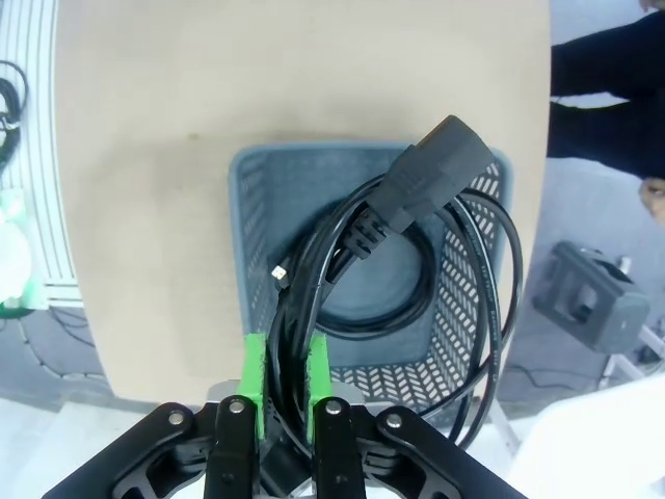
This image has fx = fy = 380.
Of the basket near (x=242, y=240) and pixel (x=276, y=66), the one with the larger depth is pixel (x=276, y=66).
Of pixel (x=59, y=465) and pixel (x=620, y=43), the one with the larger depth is pixel (x=59, y=465).
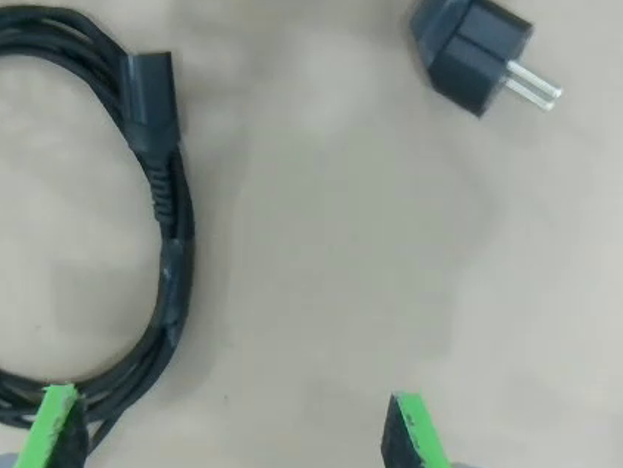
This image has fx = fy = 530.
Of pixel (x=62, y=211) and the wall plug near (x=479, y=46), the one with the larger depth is pixel (x=62, y=211).
